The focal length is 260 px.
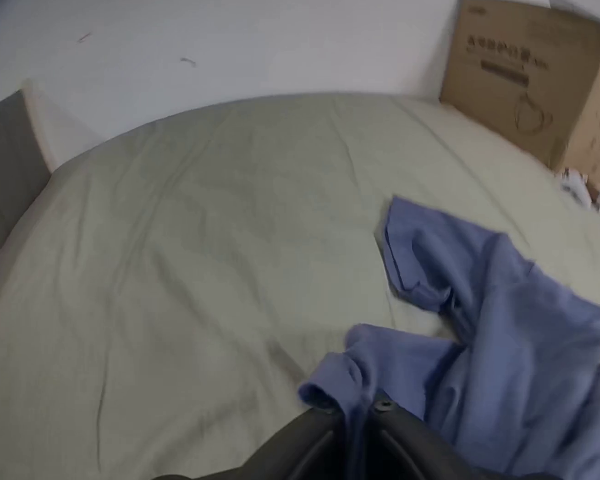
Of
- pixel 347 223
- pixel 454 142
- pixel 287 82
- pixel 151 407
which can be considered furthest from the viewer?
pixel 287 82

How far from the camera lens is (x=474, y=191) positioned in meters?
0.336

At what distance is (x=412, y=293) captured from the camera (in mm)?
199

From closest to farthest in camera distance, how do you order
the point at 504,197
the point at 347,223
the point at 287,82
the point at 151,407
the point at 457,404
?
1. the point at 457,404
2. the point at 151,407
3. the point at 347,223
4. the point at 504,197
5. the point at 287,82

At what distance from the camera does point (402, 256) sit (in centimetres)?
23.3

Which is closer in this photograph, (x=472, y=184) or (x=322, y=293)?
(x=322, y=293)

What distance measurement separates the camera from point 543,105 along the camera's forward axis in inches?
17.89

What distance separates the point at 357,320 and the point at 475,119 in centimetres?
92.0

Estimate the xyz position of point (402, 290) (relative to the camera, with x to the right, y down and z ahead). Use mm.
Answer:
(86, 42, 204)

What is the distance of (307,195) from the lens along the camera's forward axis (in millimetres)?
320

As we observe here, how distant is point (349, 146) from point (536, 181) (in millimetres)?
424

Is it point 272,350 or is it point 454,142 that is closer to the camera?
point 272,350

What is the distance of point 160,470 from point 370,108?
31.27 inches

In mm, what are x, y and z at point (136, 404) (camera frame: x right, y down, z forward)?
(-132, 113, 149)

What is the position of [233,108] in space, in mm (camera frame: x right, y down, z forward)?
(-203, -377, 692)

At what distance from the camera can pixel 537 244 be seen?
251 millimetres

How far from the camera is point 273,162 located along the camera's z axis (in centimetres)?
39.5

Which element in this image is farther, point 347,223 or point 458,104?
point 458,104

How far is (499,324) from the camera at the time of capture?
14.6cm

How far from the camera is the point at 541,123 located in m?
0.478

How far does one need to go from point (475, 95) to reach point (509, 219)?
0.727 m

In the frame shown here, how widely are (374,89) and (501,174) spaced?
25.03 inches

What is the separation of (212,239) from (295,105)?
55.2 centimetres
